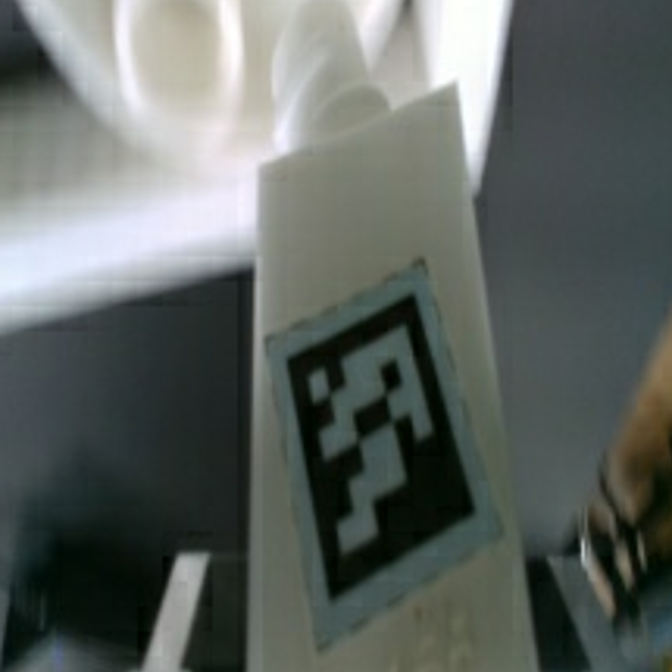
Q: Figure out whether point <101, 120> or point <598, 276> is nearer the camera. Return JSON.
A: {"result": "point <101, 120>"}
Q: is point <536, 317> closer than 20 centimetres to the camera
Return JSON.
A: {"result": false}
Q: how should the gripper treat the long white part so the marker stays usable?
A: Grip it by the plain side edges and avoid covering or scraping the printed marker.
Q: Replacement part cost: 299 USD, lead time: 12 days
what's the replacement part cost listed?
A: It's listed at 299 USD.
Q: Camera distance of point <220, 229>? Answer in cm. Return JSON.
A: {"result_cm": 17.3}
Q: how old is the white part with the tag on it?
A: Can't tell its age from the photo.
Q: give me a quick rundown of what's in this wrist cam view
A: A long white part with a black-and-grey square-patterned marker stuck on it runs up the middle, ending in a narrower, ridged tip. Behind it at the top is a blurry white piece with rounded shapes, over a dark grey surface. Something blurry and tan with dark and shiny bits shows at the right edge.
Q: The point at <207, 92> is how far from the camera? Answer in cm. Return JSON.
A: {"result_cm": 15.1}
